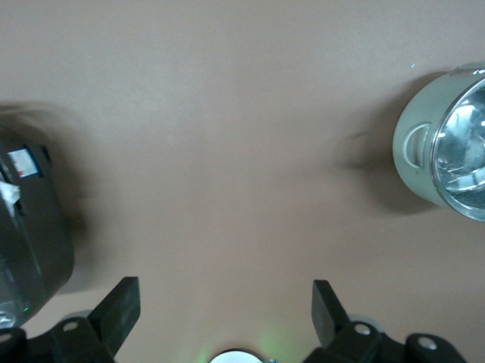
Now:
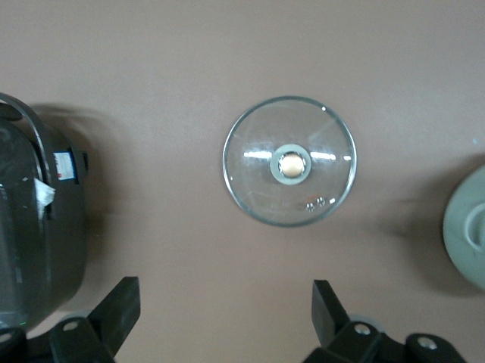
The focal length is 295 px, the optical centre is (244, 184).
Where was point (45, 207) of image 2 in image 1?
[13, 205]
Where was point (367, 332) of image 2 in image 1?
on the gripper
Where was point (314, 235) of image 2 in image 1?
[277, 182]
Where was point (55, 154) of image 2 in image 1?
[10, 153]
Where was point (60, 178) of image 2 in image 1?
[22, 175]
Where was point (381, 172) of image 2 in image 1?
[329, 111]
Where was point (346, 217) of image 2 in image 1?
[304, 160]
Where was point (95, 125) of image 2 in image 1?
[46, 117]
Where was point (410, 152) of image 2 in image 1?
[354, 87]
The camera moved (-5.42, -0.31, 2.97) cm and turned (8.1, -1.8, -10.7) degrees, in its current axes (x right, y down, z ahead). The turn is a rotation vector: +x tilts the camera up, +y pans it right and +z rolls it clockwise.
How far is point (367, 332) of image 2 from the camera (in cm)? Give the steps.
In image 1: it moves with the camera, so can't triangulate
Depth by eye ~ 10.2 cm
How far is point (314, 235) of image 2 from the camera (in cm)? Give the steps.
In image 1: (277, 182)
Lens distortion: small
Corrected for the turn = (277, 182) rotated by (-8.1, 1.8, 10.7) degrees = (283, 231)
Shift in x = 283 - 314 = -31 px
Pixels from centre = 283 - 244 = 39 px
Depth = (focal length * move right - pixels from centre * move ahead) / shift = (295 * (-5.42) - 39 * 2.97) / (-31) = (-1598.9 - 115.83) / (-31) = -1714.73 / (-31) = 55.3 cm
